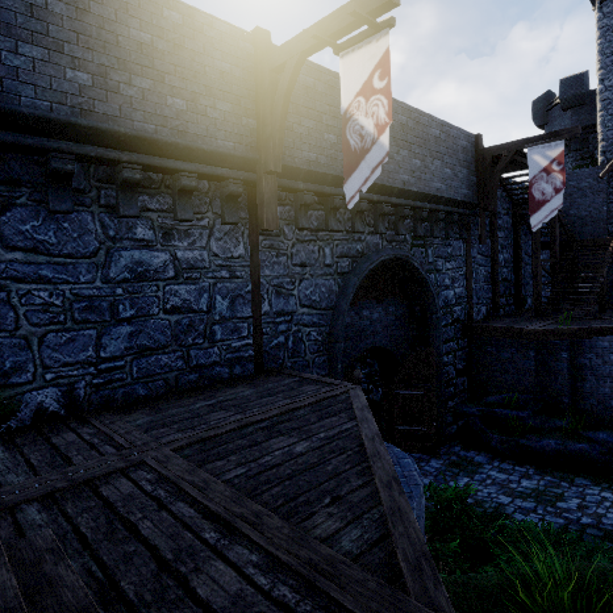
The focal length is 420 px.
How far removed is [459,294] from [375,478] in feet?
40.3

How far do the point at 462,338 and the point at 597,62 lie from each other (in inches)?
673

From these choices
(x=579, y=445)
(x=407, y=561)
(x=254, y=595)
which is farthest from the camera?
(x=579, y=445)

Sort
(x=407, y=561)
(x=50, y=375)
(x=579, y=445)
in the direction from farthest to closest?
(x=579, y=445), (x=50, y=375), (x=407, y=561)

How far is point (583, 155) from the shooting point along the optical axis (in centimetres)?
2498

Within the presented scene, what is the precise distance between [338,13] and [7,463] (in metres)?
7.83

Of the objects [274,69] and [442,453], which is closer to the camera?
[274,69]

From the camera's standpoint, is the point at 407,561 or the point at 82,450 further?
the point at 82,450

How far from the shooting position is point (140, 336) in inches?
295

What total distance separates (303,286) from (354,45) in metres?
5.15

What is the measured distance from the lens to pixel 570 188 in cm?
2144

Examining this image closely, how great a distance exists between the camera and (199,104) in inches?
294

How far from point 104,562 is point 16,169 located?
5.53m

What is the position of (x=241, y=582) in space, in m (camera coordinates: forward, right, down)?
(3.04, -0.44, 1.87)

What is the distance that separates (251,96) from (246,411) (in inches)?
237

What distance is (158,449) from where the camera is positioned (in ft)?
17.5

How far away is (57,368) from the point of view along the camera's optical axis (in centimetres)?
667

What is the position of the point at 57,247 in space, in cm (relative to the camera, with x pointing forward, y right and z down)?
(657, -381, -93)

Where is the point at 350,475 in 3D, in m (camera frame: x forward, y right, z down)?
(4.49, 0.47, 1.74)

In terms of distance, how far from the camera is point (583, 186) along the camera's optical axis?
21.0m

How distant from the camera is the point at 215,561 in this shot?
10.7 ft

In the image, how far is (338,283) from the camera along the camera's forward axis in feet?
35.8

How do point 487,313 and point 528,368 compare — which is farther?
point 487,313
